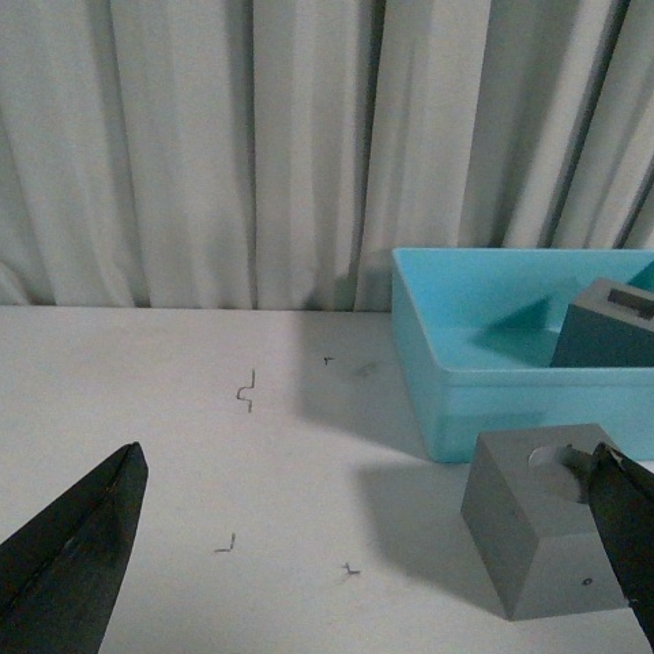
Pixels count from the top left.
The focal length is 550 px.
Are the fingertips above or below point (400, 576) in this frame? above
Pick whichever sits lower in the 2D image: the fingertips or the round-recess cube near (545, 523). the round-recess cube near (545, 523)
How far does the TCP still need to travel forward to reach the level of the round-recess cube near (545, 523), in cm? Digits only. 13.4
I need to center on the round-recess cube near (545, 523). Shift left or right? right
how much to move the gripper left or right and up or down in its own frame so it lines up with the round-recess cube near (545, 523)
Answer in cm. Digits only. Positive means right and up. [12.7, -17.6]
